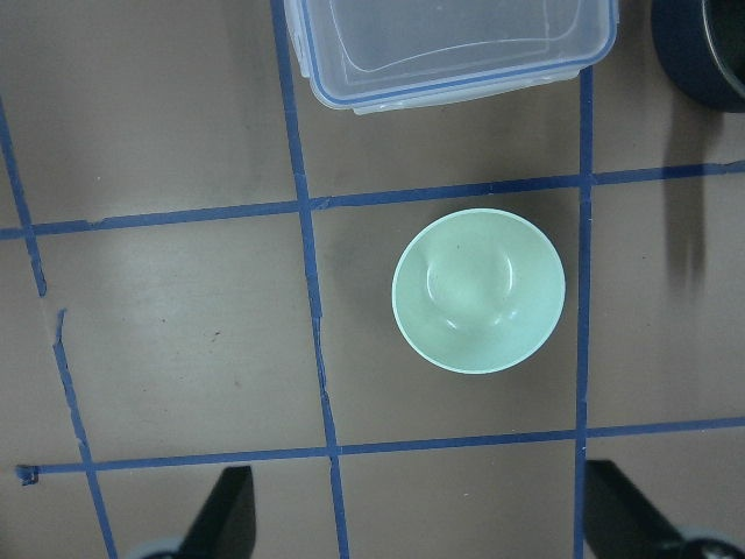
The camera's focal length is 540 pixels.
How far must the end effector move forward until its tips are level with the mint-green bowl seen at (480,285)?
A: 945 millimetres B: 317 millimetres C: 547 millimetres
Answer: B
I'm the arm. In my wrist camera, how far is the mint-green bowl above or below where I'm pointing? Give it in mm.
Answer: 17 millimetres up
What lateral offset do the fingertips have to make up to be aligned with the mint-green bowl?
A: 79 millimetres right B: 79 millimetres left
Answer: A
